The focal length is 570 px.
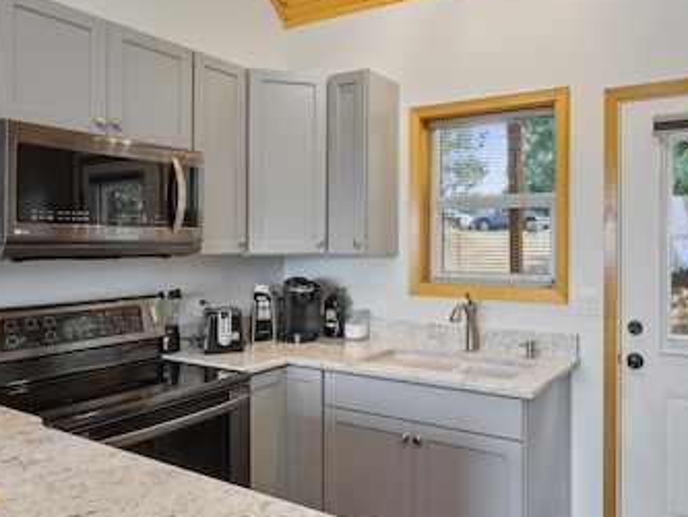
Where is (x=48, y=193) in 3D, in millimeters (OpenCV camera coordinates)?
(-975, -226, 2071)

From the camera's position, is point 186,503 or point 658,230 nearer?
point 186,503

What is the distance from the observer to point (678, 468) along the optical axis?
223 centimetres

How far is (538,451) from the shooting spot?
213 centimetres

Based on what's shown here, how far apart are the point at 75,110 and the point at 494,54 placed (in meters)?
1.81

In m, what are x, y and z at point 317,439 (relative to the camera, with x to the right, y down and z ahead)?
(-0.10, 0.78, 2.57)

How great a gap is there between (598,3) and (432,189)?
3.91ft

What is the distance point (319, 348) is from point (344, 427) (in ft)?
1.56

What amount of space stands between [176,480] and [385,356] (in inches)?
64.8

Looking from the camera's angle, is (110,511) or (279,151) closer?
(110,511)

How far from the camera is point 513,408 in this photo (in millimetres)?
2040

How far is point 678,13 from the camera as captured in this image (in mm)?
2160

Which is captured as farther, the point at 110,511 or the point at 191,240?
the point at 191,240

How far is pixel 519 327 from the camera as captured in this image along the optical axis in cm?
262

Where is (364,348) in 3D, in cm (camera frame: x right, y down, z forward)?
(12, 44, 287)

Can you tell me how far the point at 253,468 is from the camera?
246 centimetres

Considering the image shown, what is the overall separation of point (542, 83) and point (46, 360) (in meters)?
2.38

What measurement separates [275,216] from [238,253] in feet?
0.85

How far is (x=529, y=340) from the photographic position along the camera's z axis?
255 centimetres

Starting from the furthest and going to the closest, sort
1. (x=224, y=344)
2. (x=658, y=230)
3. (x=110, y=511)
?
(x=224, y=344), (x=658, y=230), (x=110, y=511)

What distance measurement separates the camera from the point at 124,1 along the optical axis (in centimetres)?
271

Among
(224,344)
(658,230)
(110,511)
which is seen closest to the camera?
(110,511)

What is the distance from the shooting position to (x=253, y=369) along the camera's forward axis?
7.97 ft
